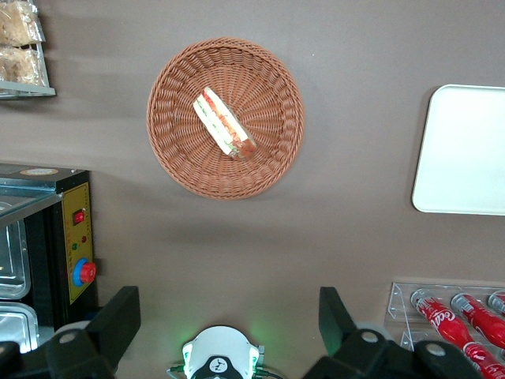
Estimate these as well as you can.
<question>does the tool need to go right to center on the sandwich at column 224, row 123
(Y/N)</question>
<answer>N.</answer>
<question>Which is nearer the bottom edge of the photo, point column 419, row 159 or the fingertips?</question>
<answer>The fingertips are closer to the bottom edge than point column 419, row 159.</answer>
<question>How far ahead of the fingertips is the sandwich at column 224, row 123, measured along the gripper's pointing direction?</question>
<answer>38.5 cm more.</answer>
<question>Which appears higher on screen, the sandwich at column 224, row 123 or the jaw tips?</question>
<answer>The sandwich at column 224, row 123 is higher in the 2D image.</answer>
